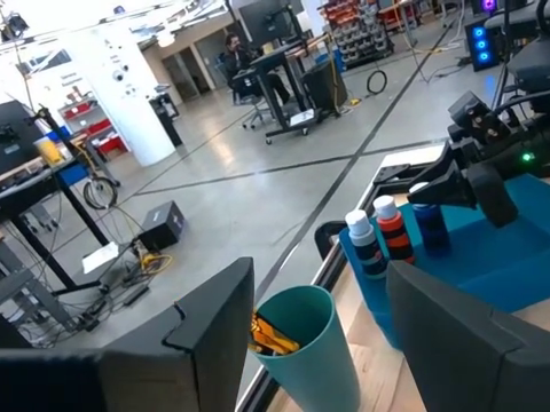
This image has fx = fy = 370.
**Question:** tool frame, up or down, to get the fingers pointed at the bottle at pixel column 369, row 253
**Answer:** down

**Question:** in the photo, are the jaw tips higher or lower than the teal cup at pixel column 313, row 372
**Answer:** higher

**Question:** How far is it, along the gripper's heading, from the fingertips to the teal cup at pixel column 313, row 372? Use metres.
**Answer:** 0.15

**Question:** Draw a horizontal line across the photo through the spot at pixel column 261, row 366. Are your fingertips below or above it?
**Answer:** above

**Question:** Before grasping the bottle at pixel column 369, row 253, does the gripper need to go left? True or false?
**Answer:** false

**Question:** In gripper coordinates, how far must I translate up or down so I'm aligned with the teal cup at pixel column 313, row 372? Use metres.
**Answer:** down 0.18

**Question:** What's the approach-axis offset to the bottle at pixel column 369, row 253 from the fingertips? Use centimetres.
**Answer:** 34

